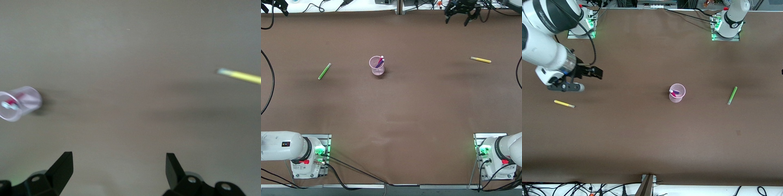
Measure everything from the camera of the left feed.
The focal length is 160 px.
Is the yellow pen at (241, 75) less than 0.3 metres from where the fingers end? no
